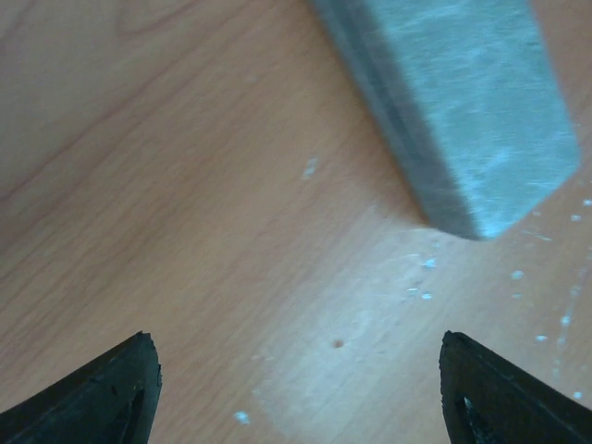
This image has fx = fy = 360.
For the box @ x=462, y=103, give the up-or-down offset from the gripper's boresight in the wrist image. (in metres)
0.056 m up
Advance the TCP 0.029 m along its approach direction: would it remain short of the box? Write 1 for yes and 0 for no.
1
Compared with the jaws, is the box on the left or the right?
right
